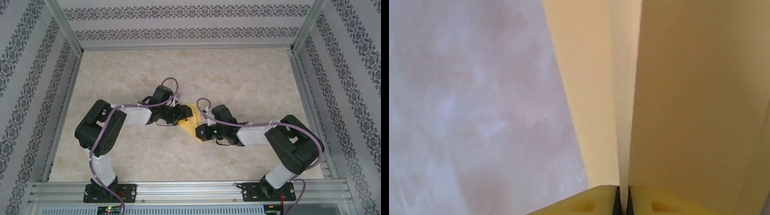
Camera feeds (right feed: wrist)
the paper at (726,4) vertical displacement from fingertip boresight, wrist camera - 43 millimetres up
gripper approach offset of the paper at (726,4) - 16 millimetres
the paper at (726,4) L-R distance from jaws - 22 millimetres right
